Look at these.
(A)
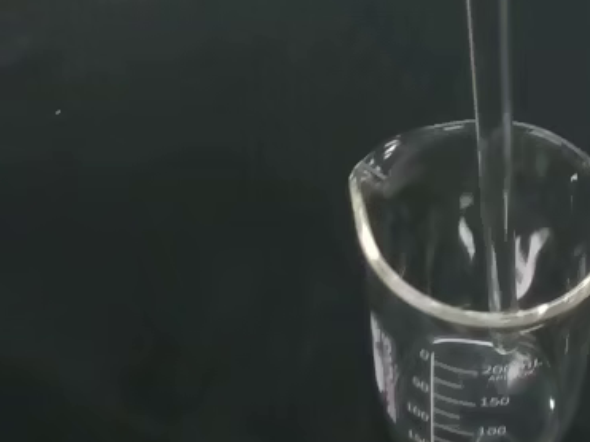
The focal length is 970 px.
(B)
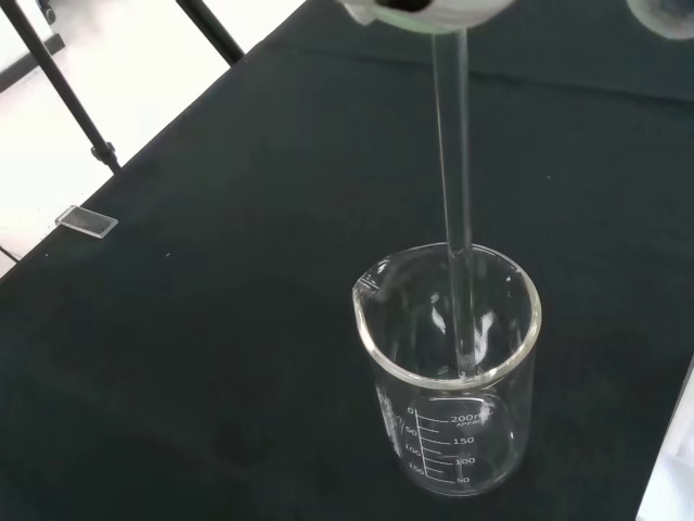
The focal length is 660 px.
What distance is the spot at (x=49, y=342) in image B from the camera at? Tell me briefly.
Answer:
Roughly 16.0 in from the viewpoint.
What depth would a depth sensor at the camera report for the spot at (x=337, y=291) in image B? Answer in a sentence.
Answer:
I'd estimate 15.6 in.
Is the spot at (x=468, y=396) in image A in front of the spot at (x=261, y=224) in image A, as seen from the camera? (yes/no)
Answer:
Yes
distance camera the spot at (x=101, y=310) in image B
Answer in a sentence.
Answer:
I'd estimate 16.4 in.
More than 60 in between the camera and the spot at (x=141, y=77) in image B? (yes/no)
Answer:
Yes
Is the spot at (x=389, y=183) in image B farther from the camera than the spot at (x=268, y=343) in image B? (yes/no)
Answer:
Yes
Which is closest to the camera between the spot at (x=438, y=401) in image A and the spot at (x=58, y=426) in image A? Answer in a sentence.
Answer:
The spot at (x=438, y=401) in image A is closest.
